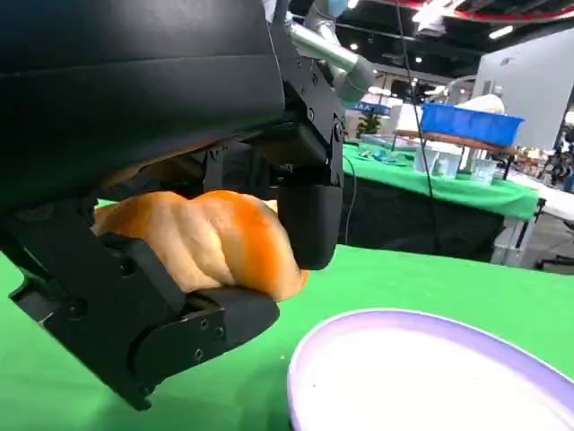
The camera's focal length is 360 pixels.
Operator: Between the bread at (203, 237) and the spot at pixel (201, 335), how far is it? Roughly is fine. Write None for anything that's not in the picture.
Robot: About 31 mm
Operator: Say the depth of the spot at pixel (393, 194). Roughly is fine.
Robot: About 798 mm
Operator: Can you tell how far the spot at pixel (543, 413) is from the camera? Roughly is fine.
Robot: About 223 mm
